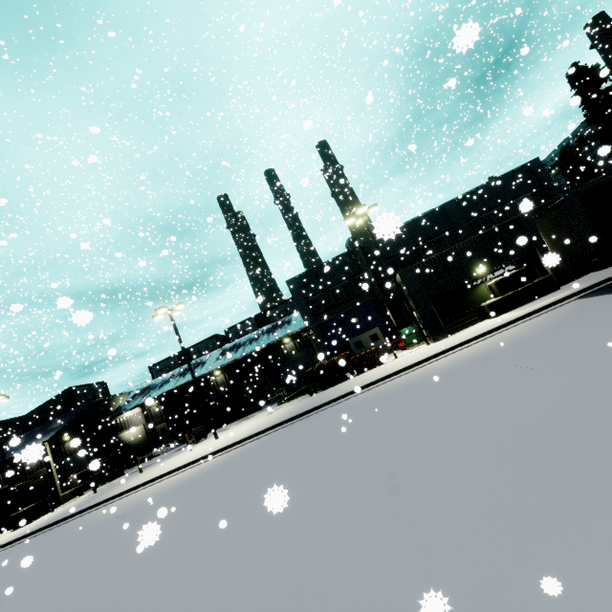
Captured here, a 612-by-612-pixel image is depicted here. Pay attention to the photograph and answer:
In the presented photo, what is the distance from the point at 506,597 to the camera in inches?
102

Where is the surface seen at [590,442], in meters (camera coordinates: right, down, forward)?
(3.74, 1.79, 4.02)

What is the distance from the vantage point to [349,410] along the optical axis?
12.4 meters

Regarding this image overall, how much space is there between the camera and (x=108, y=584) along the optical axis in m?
6.47

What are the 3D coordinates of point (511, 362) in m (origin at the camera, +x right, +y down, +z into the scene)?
(6.03, 1.67, 8.99)

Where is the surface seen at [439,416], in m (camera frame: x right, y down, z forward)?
(3.21, 2.66, 7.36)

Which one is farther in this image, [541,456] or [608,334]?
[608,334]

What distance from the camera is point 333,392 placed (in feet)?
58.3

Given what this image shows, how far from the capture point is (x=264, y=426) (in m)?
17.0

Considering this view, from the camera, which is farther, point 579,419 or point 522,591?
point 579,419

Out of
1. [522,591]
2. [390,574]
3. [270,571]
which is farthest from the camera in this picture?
[270,571]

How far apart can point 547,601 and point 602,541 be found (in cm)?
79

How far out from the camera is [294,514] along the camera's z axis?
5.77 meters

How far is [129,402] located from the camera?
1364 inches

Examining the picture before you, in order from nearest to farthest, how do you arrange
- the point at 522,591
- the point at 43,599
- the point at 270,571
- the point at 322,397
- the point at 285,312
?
the point at 522,591, the point at 270,571, the point at 43,599, the point at 322,397, the point at 285,312

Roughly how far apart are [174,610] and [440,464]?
464 centimetres

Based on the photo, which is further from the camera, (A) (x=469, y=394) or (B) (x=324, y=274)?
(B) (x=324, y=274)

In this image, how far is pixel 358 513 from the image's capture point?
4844 millimetres

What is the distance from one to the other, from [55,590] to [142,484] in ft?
32.5

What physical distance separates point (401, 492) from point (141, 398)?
1411 inches

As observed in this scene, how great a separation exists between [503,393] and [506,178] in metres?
27.8

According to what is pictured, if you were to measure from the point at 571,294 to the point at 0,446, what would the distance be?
38802 mm

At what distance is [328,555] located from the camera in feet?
13.7
